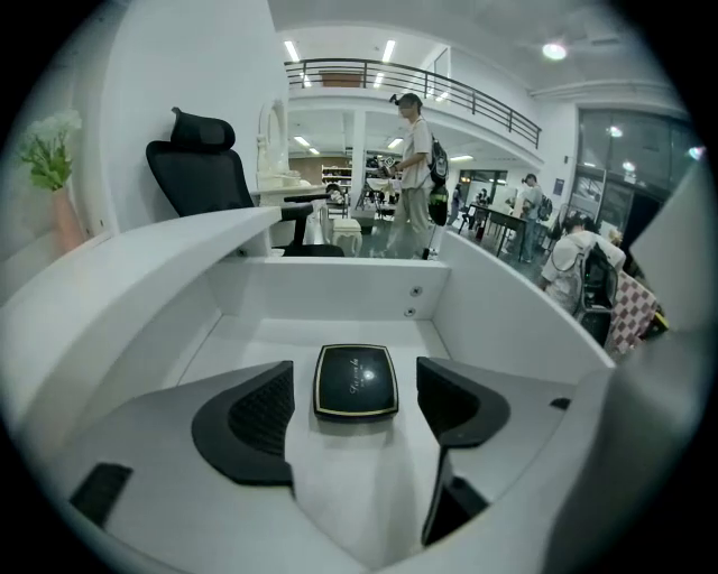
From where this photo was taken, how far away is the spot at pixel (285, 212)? Maybe 30.2 centimetres.
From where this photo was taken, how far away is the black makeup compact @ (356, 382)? Maybe 12.2 centimetres.
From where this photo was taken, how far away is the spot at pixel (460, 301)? Maybe 15.6 centimetres.
